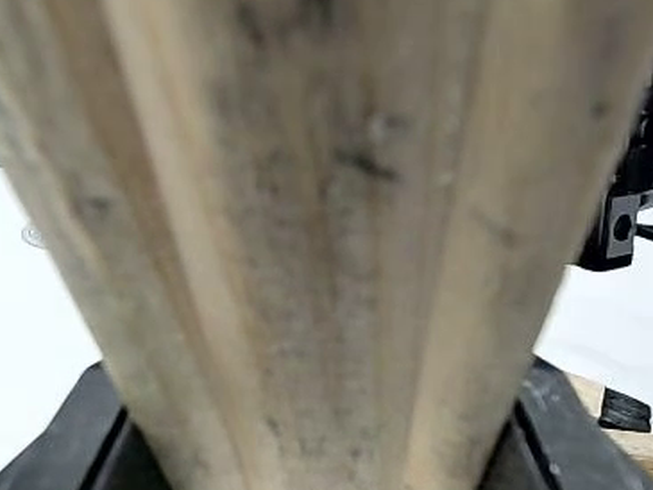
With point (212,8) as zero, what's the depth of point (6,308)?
Point (6,308) is 26.1 cm farther back.

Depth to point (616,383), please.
It's 30.7 cm away.

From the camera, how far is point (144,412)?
The camera is 5.9 cm from point (144,412).

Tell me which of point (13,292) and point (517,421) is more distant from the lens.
That's point (13,292).

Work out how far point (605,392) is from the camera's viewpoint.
Its depth is about 27.4 cm.

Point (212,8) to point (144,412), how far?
It's about 4.3 cm.

